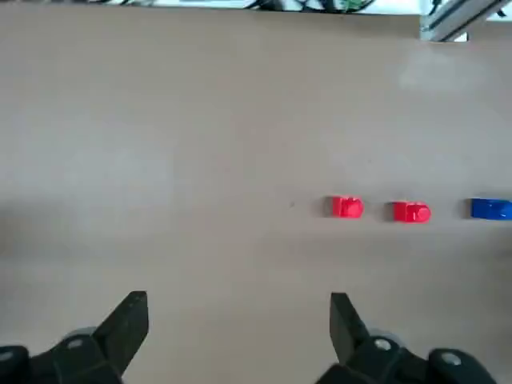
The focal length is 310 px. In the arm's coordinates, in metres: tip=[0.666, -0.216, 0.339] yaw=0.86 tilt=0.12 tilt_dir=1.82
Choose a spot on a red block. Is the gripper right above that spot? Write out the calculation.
Red block: at (408, 211)
Going straight down, the gripper lands at: (240, 222)
Gap right in the picture: about 0.266 m
Gap up in the picture: about 0.017 m
Picture right, in the arm's axes = (cos(yaw), sin(yaw)) = (cos(0.86), sin(0.86)) = (0.652, 0.758)
Picture up, in the arm's axes = (-sin(yaw), cos(yaw)) = (-0.758, 0.652)
Move = gap right * picture right + gap up * picture up = 0.266 * (0.652, 0.758) + 0.017 * (-0.758, 0.652) = (0.161, 0.213) m
Goal = tip + move = (0.666, -0.216) + (0.161, 0.213) = (0.827, -0.003) m
Length of the move = sqrt(0.161^2 + 0.213^2) = 0.267 m
Lined up (within 0.02 m)? 0.267 >= 0.02, so no
